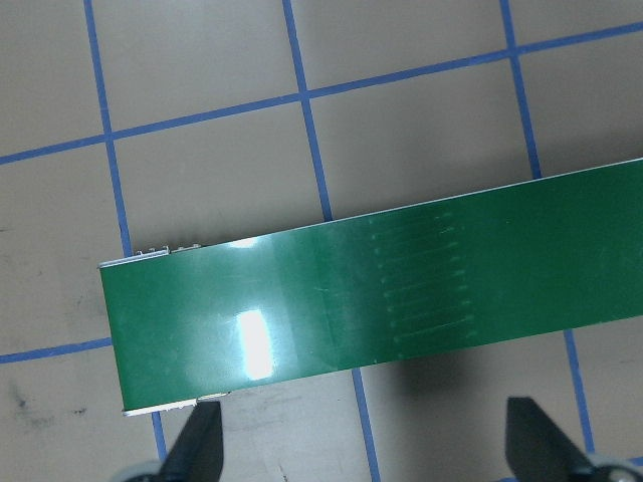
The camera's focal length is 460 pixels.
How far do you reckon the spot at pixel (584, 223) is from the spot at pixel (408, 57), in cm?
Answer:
Roughly 26.4 cm.
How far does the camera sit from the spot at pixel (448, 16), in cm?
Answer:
Roughly 53.6 cm.
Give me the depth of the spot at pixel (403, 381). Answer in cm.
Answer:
Roughly 52.9 cm.
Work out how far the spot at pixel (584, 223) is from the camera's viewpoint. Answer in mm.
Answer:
Roughly 454 mm.
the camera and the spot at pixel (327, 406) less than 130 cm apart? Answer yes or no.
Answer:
Yes.
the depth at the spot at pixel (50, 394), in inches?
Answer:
Roughly 21.8 in.
